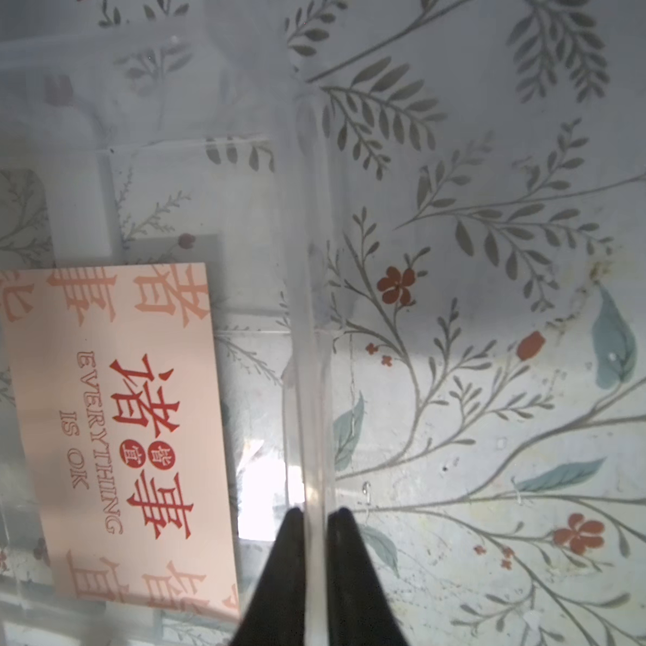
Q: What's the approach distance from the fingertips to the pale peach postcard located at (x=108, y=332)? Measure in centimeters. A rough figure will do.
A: 7 centimeters
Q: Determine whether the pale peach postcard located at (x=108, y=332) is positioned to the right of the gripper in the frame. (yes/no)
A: No
